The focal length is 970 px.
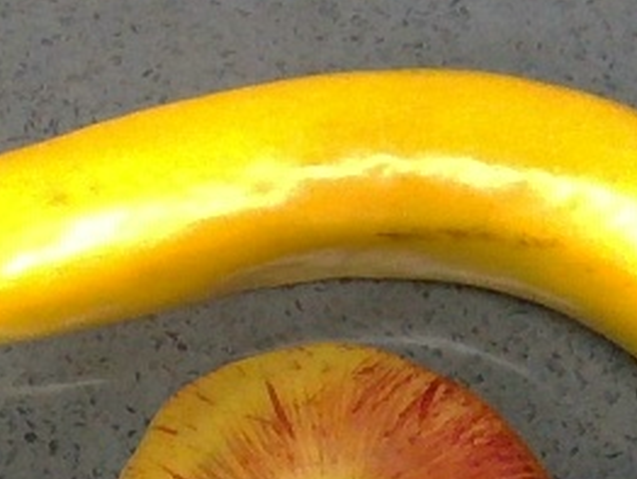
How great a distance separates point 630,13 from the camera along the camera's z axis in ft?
0.807

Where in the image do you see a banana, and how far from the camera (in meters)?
[382,200], 0.179 meters

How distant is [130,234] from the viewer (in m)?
0.174

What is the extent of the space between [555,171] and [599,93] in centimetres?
6.3

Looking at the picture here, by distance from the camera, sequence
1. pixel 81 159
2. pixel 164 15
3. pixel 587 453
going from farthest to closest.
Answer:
pixel 164 15, pixel 587 453, pixel 81 159

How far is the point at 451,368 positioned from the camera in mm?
202

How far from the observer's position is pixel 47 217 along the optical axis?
0.171 meters

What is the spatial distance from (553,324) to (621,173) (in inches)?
1.56

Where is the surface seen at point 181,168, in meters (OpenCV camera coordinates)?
(-0.025, -0.013, 0.176)

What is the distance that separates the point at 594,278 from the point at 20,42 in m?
0.143

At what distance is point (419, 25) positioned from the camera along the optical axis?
0.793 ft

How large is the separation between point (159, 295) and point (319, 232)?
3.2 centimetres

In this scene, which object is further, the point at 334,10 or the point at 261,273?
the point at 334,10

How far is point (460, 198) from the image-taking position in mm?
179

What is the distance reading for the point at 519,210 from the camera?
17.9 cm

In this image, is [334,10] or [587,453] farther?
[334,10]

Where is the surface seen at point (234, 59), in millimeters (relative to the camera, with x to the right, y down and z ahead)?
(-20, -43, 234)

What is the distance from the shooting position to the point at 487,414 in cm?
13.8
